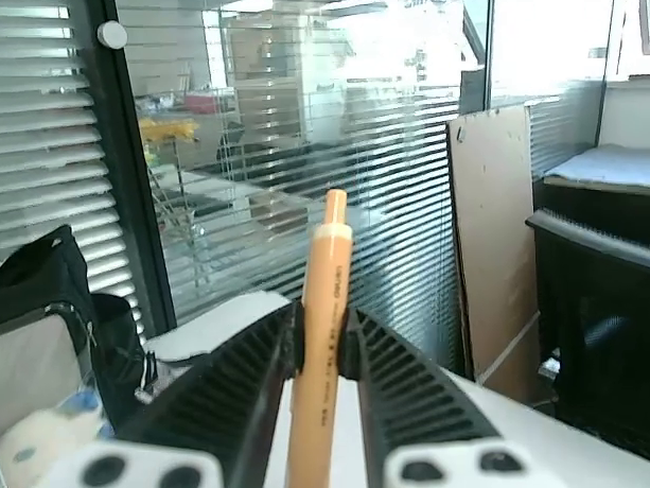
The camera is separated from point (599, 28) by 145.3 cm.
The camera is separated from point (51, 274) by 46.5 cm.
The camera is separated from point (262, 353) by 11.4 cm.
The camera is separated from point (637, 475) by 42.8 cm.
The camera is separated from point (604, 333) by 55.5 cm.
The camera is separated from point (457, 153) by 100.0 cm.
